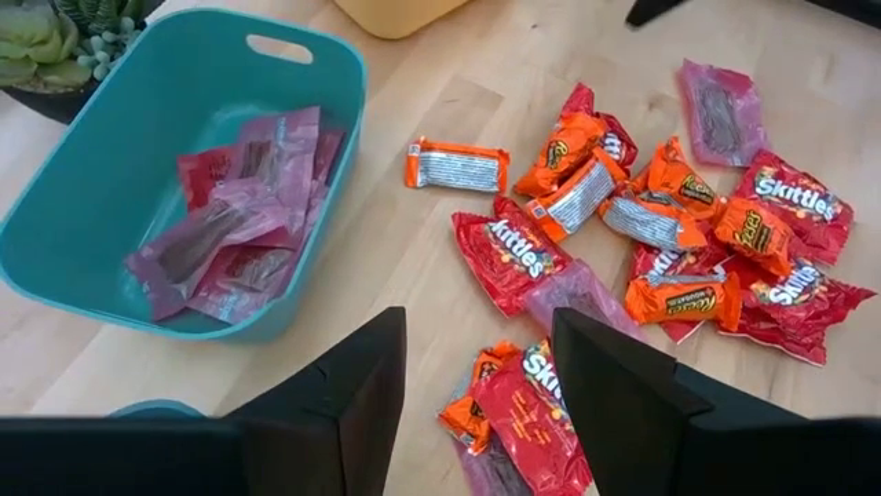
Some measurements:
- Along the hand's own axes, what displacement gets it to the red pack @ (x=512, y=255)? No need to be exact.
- Using the gripper's own axes, the move from the fingertips to the red pack @ (x=512, y=255) is 1 in right, 2 in down and 8 in forward.
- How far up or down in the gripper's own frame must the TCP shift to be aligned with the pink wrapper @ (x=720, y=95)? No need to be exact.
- You'd move 2 in up.
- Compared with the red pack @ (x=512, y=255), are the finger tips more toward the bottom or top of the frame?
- The finger tips are nearer the bottom of the frame than the red pack @ (x=512, y=255).
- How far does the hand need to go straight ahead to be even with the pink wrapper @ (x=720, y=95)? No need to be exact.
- The pink wrapper @ (x=720, y=95): 13 in.
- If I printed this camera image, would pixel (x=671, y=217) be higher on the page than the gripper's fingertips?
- Yes.
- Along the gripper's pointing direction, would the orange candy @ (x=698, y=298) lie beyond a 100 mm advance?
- Yes
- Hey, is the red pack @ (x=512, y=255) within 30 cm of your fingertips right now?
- Yes
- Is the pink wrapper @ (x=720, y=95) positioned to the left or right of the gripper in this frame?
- For the pink wrapper @ (x=720, y=95), it's right.
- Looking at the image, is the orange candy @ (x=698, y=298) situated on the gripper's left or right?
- I'm going with right.
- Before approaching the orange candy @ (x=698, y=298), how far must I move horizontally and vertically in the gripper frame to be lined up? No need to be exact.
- The gripper should go 6 in right and 3 in down.
